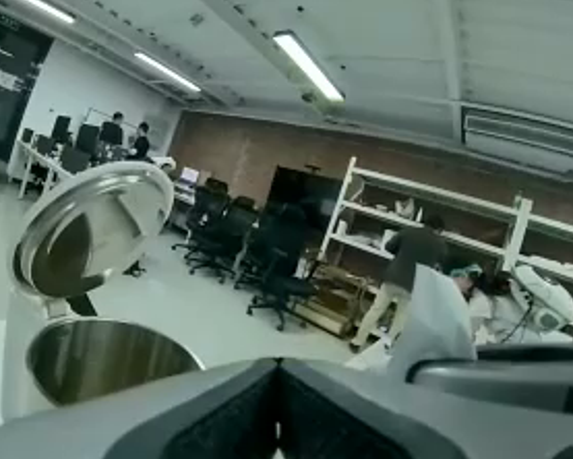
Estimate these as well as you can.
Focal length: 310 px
Input: delta depth the point at (429, 112) vs the point at (98, 220)? Use m. Roughly is fine. Leave out the unit.
Output: 3.4
Input: delta depth the point at (73, 17) vs the point at (181, 327)? Use m. Roughly is fine. Leave out the unit.
Output: 0.4
Input: delta depth the point at (245, 224) vs the point at (162, 286)? Use m. Roughly is fine. Leave out the unit.
Output: 1.2
Input: What depth would a depth sensor at the camera report for the point at (185, 261)? Use m. Roughly is fine. Leave out the unit.
Output: 4.1
Input: Estimate the distance that separates the point at (245, 224) and the point at (73, 17). Use m. Roughly is fine. Leave out the unit.
Output: 3.4
